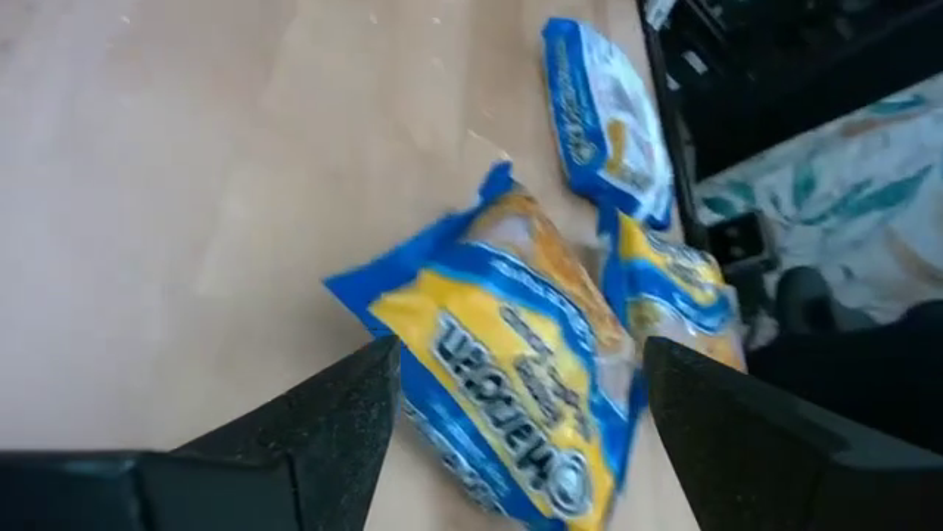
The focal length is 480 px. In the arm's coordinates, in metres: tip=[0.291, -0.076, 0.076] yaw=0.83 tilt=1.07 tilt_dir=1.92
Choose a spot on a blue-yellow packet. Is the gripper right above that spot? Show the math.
Blue-yellow packet: pixel (519, 362)
Spot straight below the gripper: (350, 422)
Gap right in the picture ≈ 0.038 m
Gap up in the picture ≈ 0.019 m
Picture right, in the arm's axes = (cos(yaw), sin(yaw)) = (cos(0.83), sin(0.83)) = (0.675, 0.738)
Picture up, in the arm's axes = (-sin(yaw), cos(yaw)) = (-0.738, 0.675)
Move = gap right · picture right + gap up · picture up = 0.038 · (0.675, 0.738) + 0.019 · (-0.738, 0.675) = (0.012, 0.041) m
Goal = tip + move = (0.291, -0.076) + (0.012, 0.041) = (0.303, -0.035) m
Distance to move = √(0.012² + 0.041²) = 0.043 m
Lined up (within 0.02 m)? 0.043 ≥ 0.02, so no
